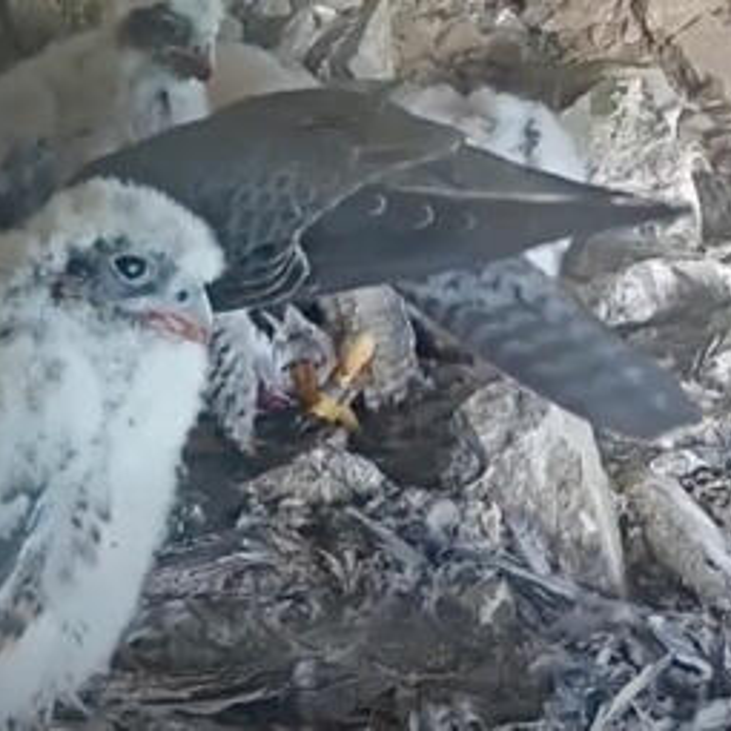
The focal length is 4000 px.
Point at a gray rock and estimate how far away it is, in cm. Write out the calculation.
Location: (540, 485)
Edge pixels: (477, 394), (617, 591)
Size in the image = sqrt((617 - 477)^2 + (591 - 394)^2) = 242 px
Physical size: about 12.0 cm
Distance = focal length * physical size / size in the image = 4000 * 12.0 / 242 = 198.3 cm
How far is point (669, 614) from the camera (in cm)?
195.0
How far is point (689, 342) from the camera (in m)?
2.066
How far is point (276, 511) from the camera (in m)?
1.977
